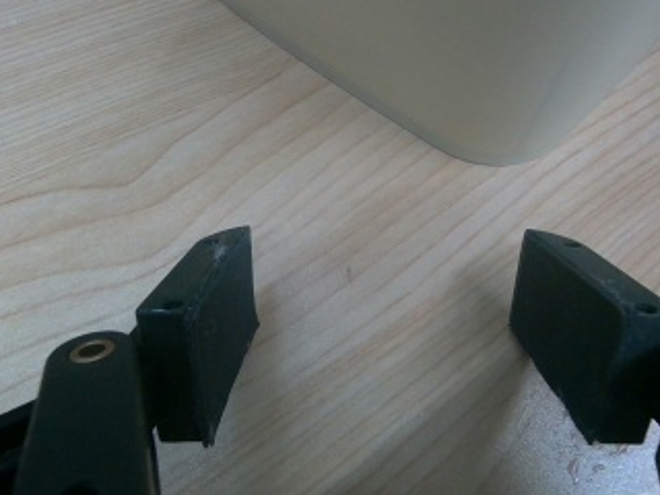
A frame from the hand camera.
**What's the length of the vector from the container at (485, 93) to pixel (413, 293)?**
That's roughly 51mm.

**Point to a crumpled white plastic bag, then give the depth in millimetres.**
I can't see the crumpled white plastic bag here.

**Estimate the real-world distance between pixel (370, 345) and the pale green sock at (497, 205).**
There isn't a pale green sock in this view.

